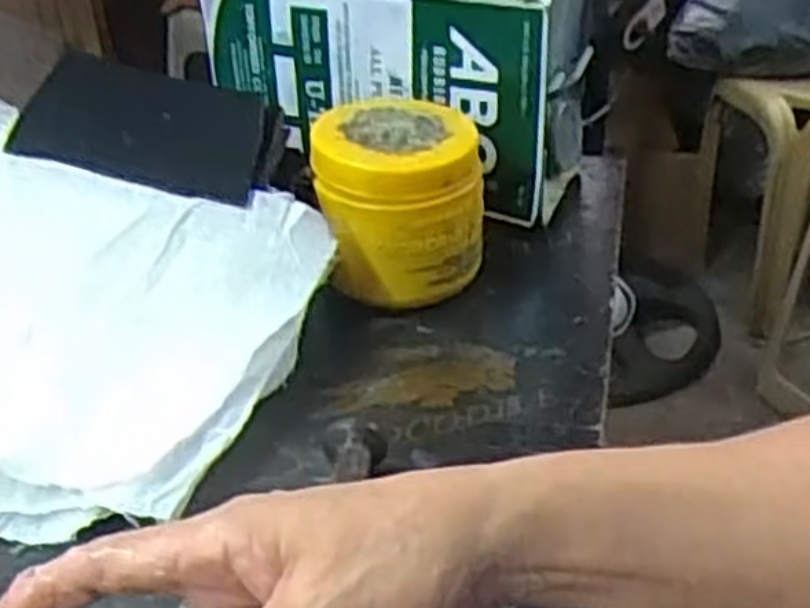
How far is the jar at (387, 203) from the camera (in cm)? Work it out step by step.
Edge pixels: (396, 98), (396, 309)
Physical span ≈ 12.3 cm
Span in pixels = 309 - 98 = 211 px
Focal length ≈ 1030 px
Depth = focal length × physical span / span in pixels = 1030 × 12.3 / 211 = 60.0 cm
